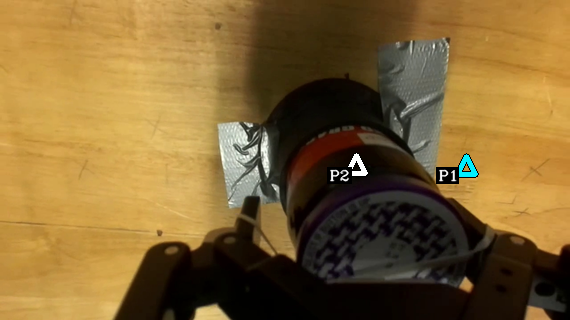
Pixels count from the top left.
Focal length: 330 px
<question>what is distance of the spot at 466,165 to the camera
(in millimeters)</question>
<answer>about 258 mm</answer>
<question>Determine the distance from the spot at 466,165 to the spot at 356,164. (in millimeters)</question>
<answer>about 159 mm</answer>
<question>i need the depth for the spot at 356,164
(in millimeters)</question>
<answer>about 144 mm</answer>
